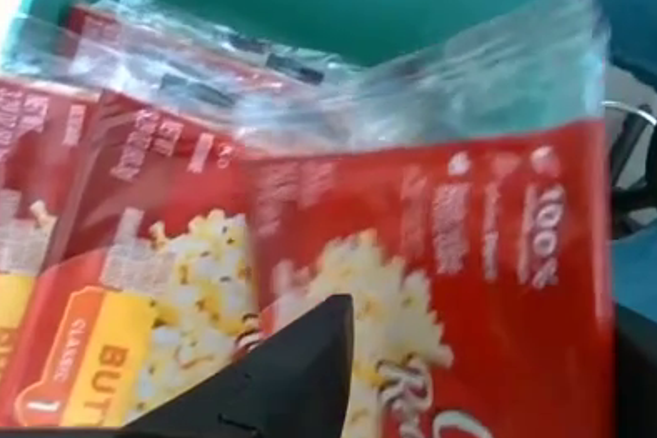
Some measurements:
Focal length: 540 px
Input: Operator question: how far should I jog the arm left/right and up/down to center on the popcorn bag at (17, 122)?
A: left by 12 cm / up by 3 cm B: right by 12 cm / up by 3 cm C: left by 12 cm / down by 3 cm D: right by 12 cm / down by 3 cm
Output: A
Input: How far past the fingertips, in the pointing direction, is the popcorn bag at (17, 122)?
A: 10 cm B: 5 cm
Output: B
